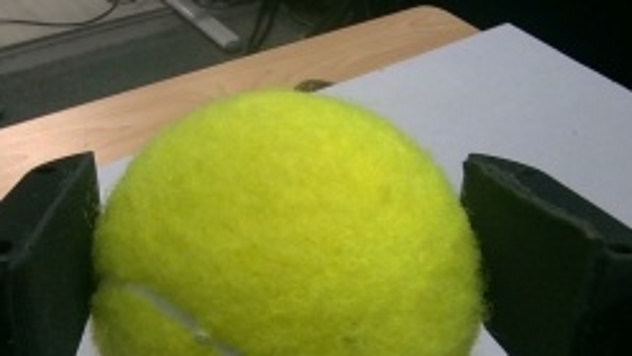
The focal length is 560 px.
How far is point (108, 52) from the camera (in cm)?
177.8
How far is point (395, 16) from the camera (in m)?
0.64
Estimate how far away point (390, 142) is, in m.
0.10
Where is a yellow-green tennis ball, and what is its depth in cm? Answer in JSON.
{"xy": [285, 300], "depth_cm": 8.1}
